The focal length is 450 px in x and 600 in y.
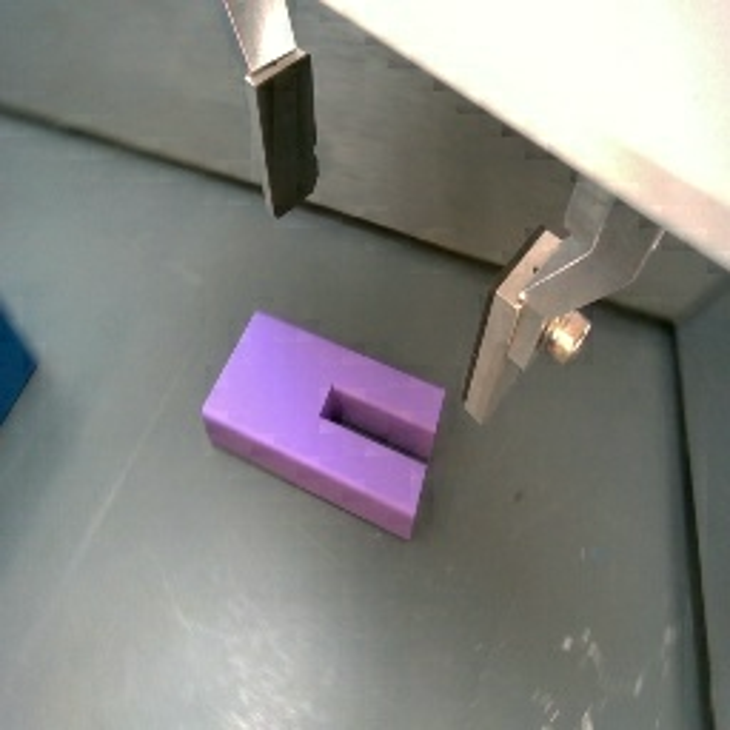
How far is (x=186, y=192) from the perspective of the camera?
30.6cm

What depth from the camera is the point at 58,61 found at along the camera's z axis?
0.326 m

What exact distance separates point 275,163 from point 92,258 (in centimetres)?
18.7

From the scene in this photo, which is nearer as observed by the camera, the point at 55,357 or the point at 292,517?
the point at 292,517

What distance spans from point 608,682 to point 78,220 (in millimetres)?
345

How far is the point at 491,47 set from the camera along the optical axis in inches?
2.65

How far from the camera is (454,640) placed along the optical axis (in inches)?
6.93

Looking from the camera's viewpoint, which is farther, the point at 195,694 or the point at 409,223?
the point at 409,223

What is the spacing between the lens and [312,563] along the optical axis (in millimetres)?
189

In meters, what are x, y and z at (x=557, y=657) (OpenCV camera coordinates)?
(0.079, 0.087, 0.174)

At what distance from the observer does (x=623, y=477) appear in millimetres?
213

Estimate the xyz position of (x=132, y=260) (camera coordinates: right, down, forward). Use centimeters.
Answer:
(-13.8, -4.8, 27.3)

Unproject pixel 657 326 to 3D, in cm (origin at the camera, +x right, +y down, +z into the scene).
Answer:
(17.7, -1.7, 25.9)

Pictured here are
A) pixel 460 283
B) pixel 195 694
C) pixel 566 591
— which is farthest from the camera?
pixel 460 283

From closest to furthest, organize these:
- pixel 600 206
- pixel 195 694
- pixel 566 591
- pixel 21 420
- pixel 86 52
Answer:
pixel 600 206 < pixel 195 694 < pixel 566 591 < pixel 21 420 < pixel 86 52

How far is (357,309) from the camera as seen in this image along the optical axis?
25.9 cm

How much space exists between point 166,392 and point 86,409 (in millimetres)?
39

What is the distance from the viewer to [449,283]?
271 millimetres

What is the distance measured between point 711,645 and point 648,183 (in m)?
0.176

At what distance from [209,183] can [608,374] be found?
270 millimetres

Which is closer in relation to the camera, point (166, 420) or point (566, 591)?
point (566, 591)

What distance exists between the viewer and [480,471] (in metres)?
0.212

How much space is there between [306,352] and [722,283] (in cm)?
22.7
